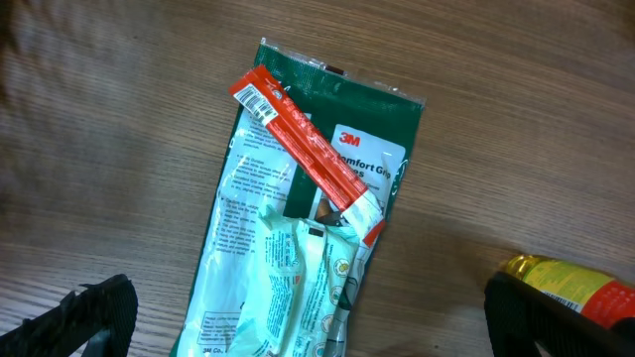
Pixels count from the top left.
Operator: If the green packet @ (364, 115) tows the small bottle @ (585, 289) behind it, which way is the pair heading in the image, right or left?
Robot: left
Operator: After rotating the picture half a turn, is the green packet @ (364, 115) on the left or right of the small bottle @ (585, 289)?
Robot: right
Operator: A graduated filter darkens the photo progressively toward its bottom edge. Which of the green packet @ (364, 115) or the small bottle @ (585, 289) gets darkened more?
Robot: the small bottle
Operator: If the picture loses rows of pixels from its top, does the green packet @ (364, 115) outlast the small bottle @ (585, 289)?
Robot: no
